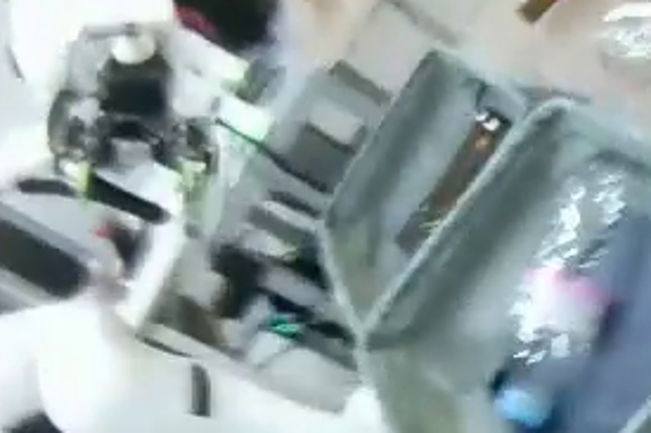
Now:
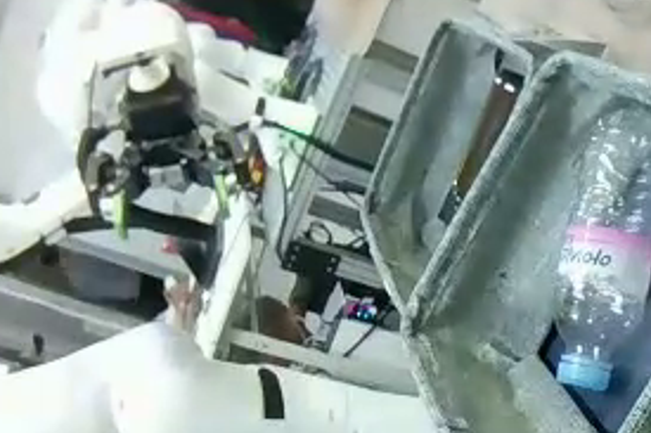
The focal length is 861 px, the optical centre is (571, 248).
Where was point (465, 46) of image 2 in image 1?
[447, 77]
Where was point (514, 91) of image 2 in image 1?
[497, 129]
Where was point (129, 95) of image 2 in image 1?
[110, 65]
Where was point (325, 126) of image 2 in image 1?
[278, 135]
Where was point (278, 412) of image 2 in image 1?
[203, 410]
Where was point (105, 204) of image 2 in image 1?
[69, 169]
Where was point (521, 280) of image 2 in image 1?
[481, 313]
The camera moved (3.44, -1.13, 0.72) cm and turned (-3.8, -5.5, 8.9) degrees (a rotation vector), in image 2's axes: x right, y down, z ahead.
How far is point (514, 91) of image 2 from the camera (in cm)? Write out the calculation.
Same point in image 1: (497, 129)
Lens distortion: small
With the camera's turn undone = (497, 129) rotated by (3.8, 5.5, -8.9) degrees = (557, 78)
Disparity in x = 557 - 514 = 43 px
Pixels from centre = 557 - 571 = -14 px
Depth = (focal length * move right - pixels from centre * move ahead) / disparity = (861 * 3.44 - (-14) * 0.72) / 43 = (2961.84 - (-10.08)) / 43 = 2971.92 / 43 = 69.1 cm
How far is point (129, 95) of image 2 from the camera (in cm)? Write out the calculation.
Same point in image 1: (110, 65)
Lens distortion: too large to triangulate
Depth by eye ≈ 72.4 cm
